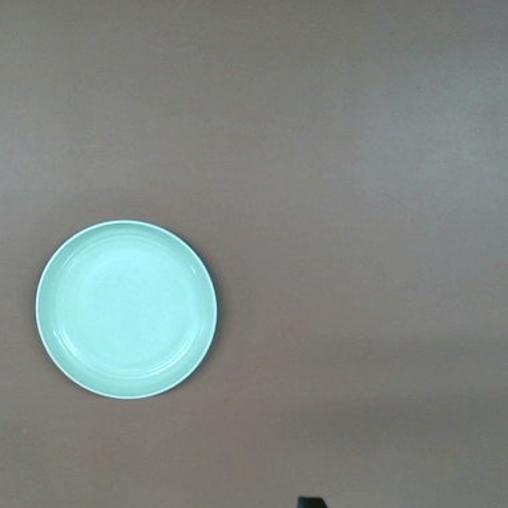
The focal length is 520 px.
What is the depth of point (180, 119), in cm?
55.5
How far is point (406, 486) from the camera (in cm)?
62.5
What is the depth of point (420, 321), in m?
0.591
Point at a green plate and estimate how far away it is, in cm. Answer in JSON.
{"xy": [127, 310], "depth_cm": 58.7}
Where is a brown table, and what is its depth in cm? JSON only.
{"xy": [395, 160], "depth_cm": 56.1}
